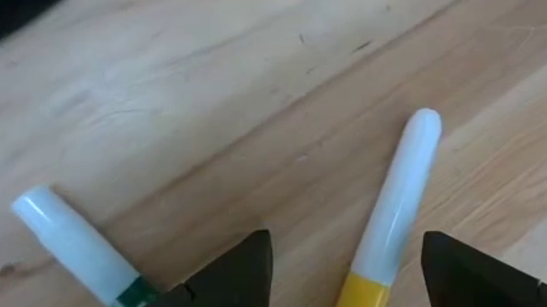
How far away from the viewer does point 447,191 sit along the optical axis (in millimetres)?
112

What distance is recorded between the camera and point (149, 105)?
98mm

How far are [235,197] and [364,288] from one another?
0.134 feet

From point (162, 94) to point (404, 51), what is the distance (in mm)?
64

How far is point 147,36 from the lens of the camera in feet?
0.322

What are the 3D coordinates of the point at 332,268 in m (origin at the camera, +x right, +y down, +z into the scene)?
(0.016, 0.031, 0.105)

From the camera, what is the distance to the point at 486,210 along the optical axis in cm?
11.5

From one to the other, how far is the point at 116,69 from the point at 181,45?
0.015 m

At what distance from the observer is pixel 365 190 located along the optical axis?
4.22 inches

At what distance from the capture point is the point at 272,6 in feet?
0.341

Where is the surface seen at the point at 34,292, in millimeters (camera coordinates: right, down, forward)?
(-52, 31, 92)

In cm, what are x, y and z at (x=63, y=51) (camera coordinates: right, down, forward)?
(-4.6, -2.2, 9.5)

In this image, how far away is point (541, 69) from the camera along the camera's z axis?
0.392ft

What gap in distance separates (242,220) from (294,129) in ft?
0.086

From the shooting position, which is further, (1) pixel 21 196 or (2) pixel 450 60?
(2) pixel 450 60

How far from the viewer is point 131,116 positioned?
0.097 metres

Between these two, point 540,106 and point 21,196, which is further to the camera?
point 540,106

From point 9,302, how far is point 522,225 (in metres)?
0.137

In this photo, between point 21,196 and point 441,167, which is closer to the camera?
point 21,196

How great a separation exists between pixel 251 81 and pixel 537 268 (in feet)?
0.345

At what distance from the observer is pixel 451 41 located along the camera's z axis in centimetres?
11.4
